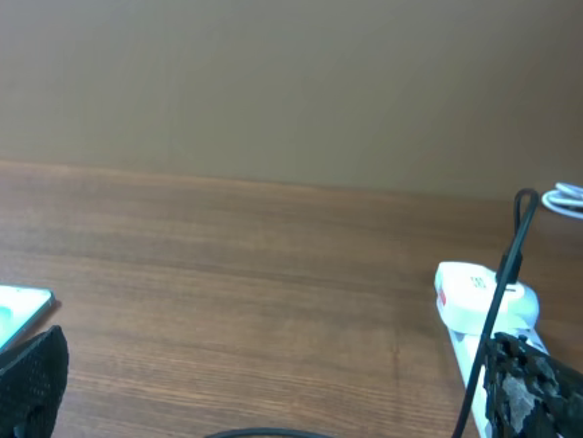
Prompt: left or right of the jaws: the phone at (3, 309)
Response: left

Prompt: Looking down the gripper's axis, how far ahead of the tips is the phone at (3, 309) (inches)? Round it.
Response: 9 inches

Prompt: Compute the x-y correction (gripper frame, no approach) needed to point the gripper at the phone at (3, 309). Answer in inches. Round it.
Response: left 9 inches / down 7 inches

